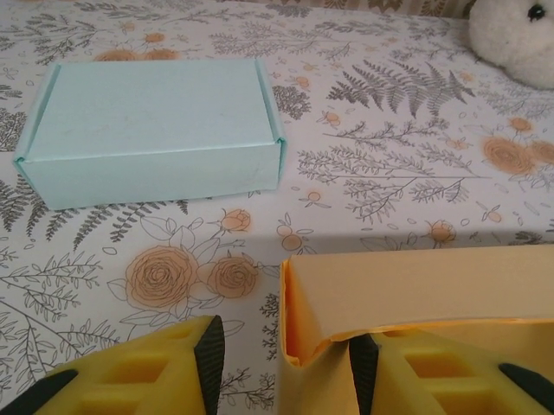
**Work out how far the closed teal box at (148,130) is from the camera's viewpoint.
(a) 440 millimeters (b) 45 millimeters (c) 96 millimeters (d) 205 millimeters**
(d)

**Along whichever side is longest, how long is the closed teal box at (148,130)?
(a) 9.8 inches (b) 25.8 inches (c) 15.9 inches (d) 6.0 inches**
(d)

